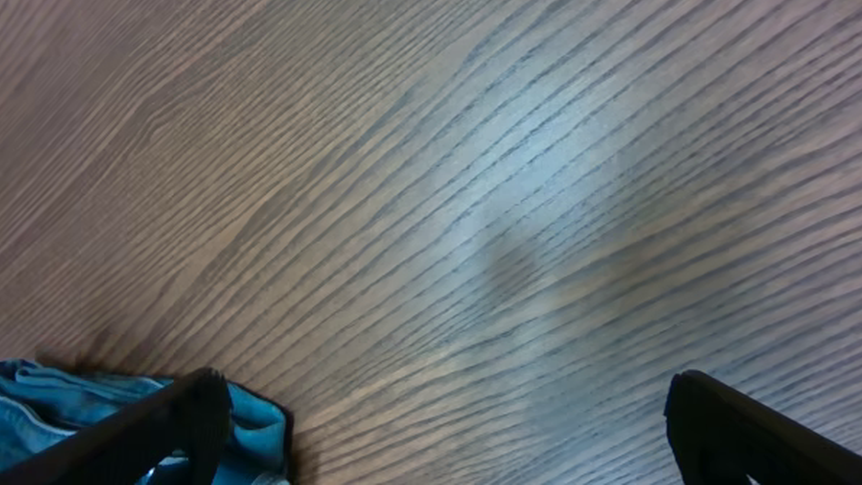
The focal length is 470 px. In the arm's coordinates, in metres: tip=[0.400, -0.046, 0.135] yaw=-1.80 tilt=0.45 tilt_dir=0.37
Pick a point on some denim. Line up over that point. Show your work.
Denim: pixel (48, 403)
Where the gripper would land: (524, 274)
Offset right in the picture ≈ -0.288 m
Offset up in the picture ≈ -0.090 m
Picture right, in the arm's axes = (cos(yaw), sin(yaw)) = (cos(-1.80), sin(-1.80)) = (-0.227, -0.974)
Picture up, in the arm's axes = (-sin(yaw), cos(yaw)) = (0.974, -0.227)
Move = offset right * picture right + offset up * picture up = -0.288 * (-0.227, -0.974) + (-0.090) * (0.974, -0.227) = (-0.022, 0.301) m
Goal = tip + move = (0.400, -0.046) + (-0.022, 0.301) = (0.378, 0.255) m
Length of the move = sqrt((-0.022)^2 + 0.301^2) = 0.302 m
Lined up before the move (within 0.02 m)? 0.302 >= 0.02, so no
